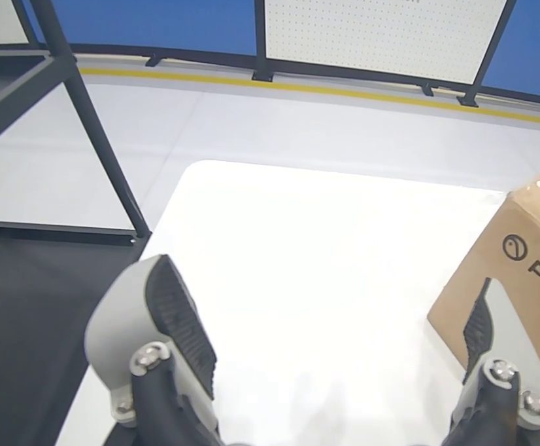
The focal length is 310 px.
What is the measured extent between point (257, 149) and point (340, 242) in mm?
1333

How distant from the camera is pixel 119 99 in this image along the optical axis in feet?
6.58

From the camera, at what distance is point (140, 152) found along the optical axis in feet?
5.33

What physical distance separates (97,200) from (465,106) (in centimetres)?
226.9

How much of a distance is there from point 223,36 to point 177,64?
38.8 cm

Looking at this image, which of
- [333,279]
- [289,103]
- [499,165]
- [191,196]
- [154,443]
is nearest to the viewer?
[154,443]

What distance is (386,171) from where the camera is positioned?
5.004ft

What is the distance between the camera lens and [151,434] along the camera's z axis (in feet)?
0.23

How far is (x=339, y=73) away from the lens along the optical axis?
2.21 m

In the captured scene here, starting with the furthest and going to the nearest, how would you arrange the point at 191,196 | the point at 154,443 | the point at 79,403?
the point at 191,196 > the point at 79,403 > the point at 154,443

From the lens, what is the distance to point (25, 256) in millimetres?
701

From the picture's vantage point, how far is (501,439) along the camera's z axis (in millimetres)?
54

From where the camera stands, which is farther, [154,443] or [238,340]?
[238,340]

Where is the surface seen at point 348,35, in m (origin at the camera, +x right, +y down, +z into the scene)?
(0.495, -1.184, 2.059)

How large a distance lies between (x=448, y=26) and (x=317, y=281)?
2.29 metres

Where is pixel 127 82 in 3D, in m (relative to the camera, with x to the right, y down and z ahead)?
(-0.857, -0.844, 2.165)

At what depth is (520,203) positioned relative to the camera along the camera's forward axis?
0.535ft

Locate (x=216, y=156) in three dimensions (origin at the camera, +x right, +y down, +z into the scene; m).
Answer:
(-0.248, -0.308, 1.594)

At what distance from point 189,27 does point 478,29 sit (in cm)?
182.4

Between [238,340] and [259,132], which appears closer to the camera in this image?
[238,340]

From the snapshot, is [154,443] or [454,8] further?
[454,8]

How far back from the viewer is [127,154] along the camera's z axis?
1.61 m

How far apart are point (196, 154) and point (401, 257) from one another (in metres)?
1.41
